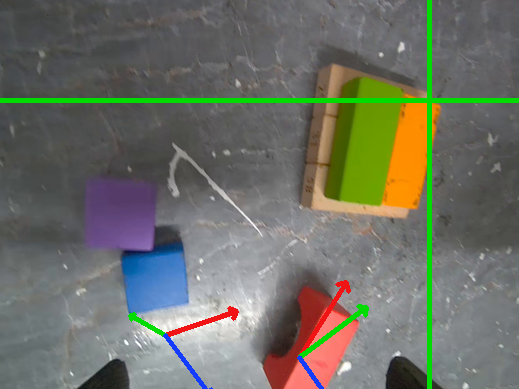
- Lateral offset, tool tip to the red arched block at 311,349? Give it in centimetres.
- It's 3.3 centimetres to the right.
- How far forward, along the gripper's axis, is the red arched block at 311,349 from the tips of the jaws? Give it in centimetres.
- Still 4.9 centimetres.
